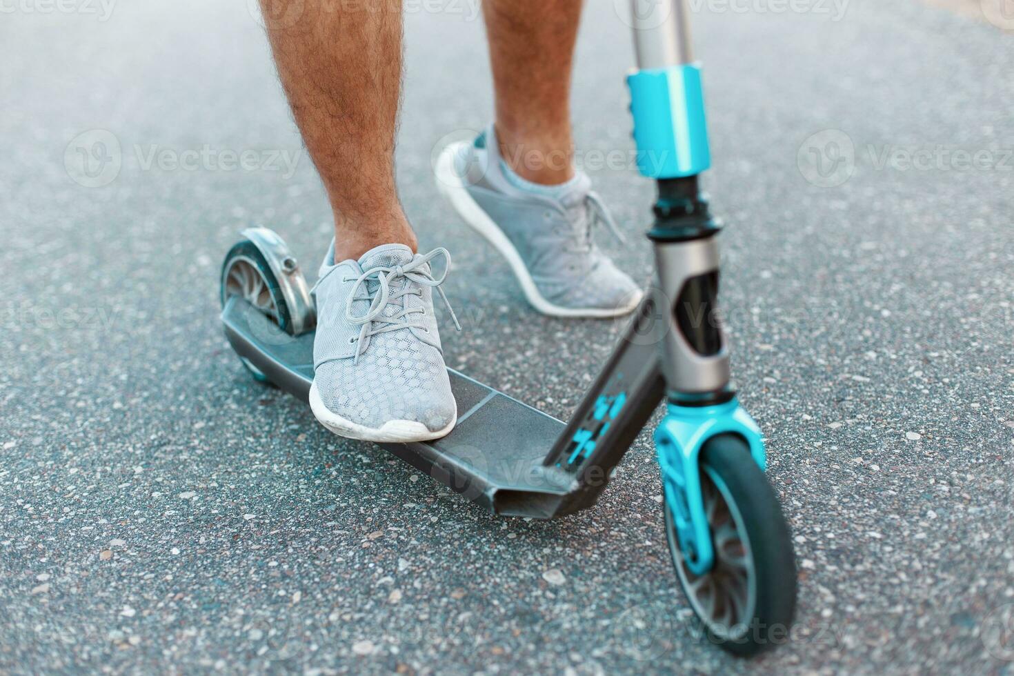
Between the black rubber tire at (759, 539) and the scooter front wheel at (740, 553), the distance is 3.2cm.
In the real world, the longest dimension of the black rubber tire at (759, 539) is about 14.4cm.
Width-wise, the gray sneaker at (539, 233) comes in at 12.0cm.
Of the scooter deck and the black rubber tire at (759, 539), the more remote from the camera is the scooter deck.
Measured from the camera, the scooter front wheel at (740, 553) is 93.3cm away.
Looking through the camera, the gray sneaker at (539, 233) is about 139.0cm away.
